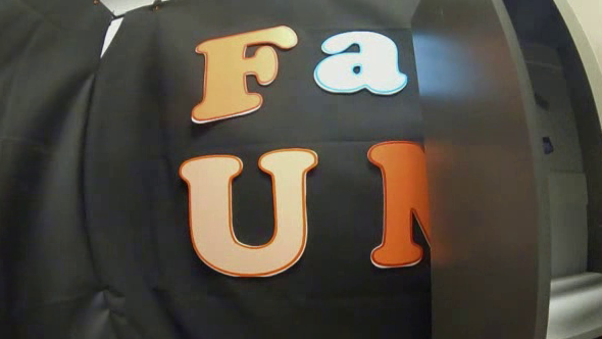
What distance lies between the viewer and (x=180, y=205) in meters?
0.736

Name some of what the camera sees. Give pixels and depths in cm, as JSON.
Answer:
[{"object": "white shelf", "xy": [579, 310], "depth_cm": 25.9}, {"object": "grey cabinet", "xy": [483, 189], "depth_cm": 34.8}]

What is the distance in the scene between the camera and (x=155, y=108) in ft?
2.616

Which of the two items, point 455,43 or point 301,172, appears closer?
point 455,43

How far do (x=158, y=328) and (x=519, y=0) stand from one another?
110.6 cm

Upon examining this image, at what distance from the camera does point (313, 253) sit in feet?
2.211

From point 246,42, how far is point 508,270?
0.854 meters

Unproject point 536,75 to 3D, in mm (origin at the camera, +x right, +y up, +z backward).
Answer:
(515, 279, -583)

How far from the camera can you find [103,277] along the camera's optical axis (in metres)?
0.632

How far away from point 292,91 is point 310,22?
0.889ft

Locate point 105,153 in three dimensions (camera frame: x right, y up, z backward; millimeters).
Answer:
(-520, 71, -754)

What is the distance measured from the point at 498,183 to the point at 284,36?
0.740 metres

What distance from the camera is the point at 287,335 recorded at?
63.6 cm

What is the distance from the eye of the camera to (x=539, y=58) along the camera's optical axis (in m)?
0.591

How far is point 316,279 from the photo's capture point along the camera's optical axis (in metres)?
0.659

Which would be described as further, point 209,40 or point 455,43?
point 209,40

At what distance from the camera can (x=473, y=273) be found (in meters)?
0.358
